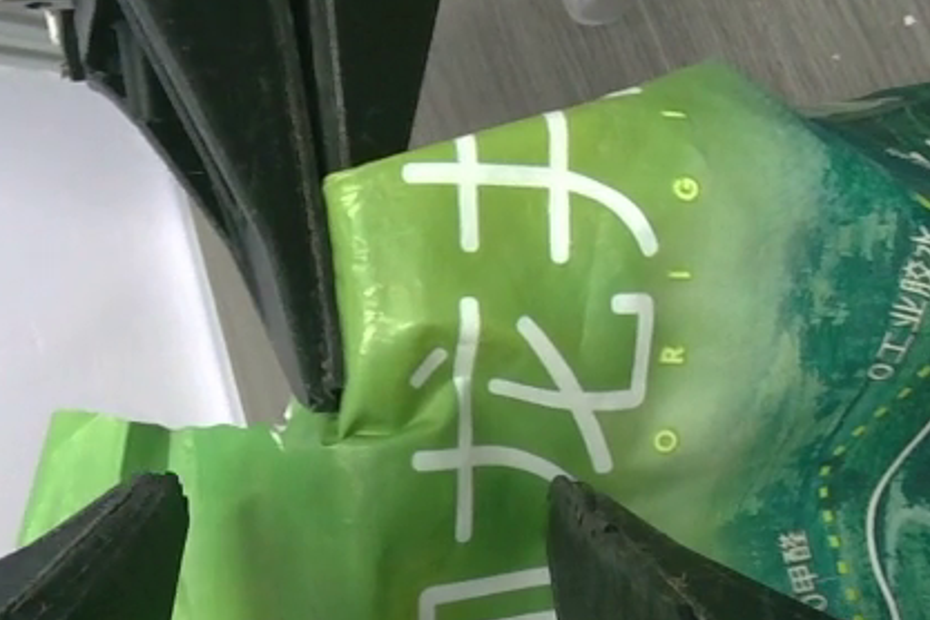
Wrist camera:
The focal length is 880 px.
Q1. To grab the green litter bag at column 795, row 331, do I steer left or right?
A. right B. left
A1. A

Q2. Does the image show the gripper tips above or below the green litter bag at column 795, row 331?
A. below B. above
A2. A

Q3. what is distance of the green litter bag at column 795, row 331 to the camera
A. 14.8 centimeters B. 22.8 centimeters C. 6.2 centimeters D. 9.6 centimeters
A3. A

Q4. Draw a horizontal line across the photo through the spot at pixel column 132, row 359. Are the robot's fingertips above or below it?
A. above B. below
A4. B

